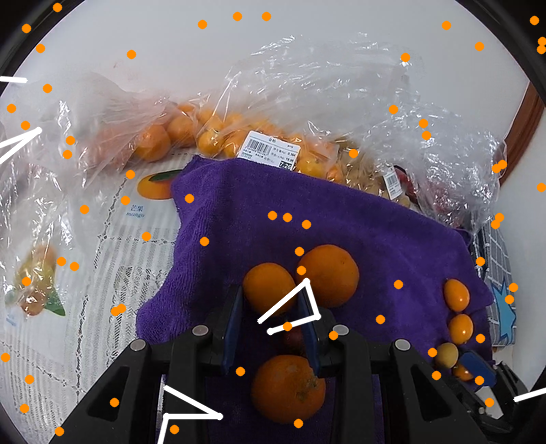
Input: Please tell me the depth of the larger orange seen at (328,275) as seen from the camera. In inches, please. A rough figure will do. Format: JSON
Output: {"estimate_in": 5}
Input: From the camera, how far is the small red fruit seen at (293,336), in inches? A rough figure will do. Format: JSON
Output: {"estimate_in": 4}
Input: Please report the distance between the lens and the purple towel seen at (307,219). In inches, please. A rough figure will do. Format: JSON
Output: {"estimate_in": 7}
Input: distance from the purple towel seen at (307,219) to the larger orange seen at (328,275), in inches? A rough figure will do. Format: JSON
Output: {"estimate_in": 3}
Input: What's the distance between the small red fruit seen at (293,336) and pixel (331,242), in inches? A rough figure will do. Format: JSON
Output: {"estimate_in": 4}
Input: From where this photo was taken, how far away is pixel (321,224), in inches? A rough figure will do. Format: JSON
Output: {"estimate_in": 7}
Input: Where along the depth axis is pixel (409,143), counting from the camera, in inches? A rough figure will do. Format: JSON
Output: {"estimate_in": 9}
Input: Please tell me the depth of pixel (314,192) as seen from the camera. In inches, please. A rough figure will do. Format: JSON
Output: {"estimate_in": 7}
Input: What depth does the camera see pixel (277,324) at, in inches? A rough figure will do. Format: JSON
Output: {"estimate_in": 5}
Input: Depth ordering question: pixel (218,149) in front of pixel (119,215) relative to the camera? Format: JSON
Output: {"estimate": false}
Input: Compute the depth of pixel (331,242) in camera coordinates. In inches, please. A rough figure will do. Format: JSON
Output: {"estimate_in": 7}
